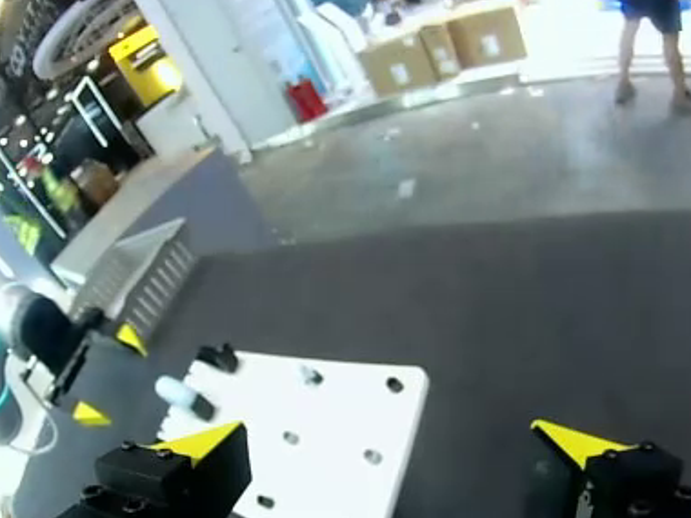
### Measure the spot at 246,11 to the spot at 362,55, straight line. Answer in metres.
It comes to 1.22 m.

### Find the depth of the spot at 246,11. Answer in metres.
It's roughly 2.94 m from the lens.

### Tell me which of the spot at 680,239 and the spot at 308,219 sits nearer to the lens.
Closer: the spot at 680,239

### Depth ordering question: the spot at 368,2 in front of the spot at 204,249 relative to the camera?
nope

